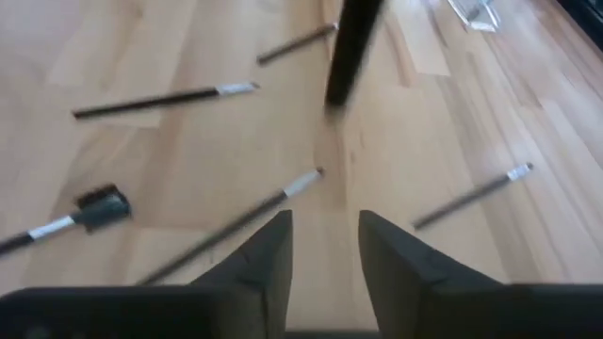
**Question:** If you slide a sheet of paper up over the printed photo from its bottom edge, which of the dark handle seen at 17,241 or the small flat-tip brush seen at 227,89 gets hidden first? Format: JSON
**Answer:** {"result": "the dark handle"}

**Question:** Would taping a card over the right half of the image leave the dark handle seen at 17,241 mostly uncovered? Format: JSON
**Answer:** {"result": "yes"}

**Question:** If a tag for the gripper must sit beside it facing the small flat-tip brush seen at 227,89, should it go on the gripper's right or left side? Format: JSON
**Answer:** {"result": "left"}

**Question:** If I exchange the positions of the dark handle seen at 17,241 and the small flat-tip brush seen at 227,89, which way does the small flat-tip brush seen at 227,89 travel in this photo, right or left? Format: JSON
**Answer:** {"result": "left"}

